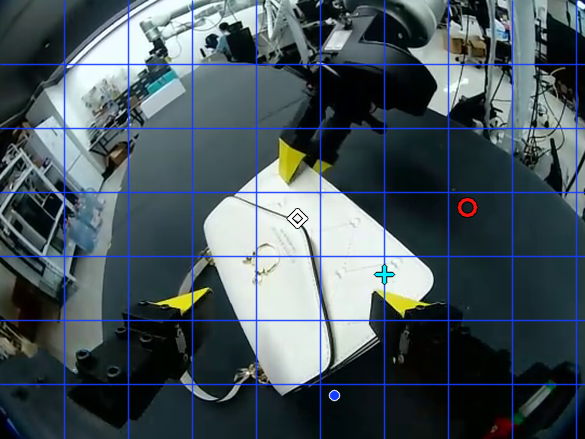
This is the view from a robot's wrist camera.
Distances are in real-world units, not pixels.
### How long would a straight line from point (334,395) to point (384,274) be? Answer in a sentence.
It comes to 0.115 meters.

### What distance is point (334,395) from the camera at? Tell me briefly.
Around 0.148 meters.

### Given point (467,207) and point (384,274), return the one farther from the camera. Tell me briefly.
Farther: point (467,207)

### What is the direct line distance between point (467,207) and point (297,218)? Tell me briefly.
0.191 meters or so.

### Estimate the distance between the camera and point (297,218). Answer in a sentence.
Point (297,218) sits about 0.200 meters away.

